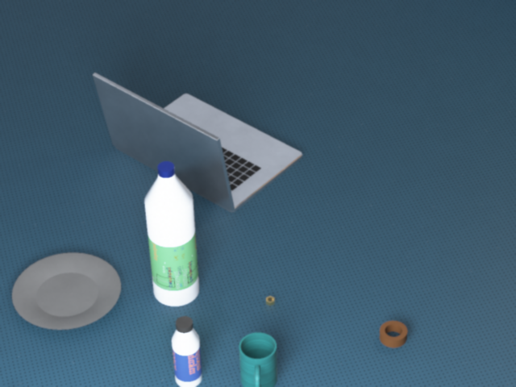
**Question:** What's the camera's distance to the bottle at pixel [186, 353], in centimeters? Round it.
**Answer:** 264 centimetres.

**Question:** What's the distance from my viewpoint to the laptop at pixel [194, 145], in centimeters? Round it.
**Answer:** 297 centimetres.

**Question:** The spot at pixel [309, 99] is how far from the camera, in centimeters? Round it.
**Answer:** 333 centimetres.

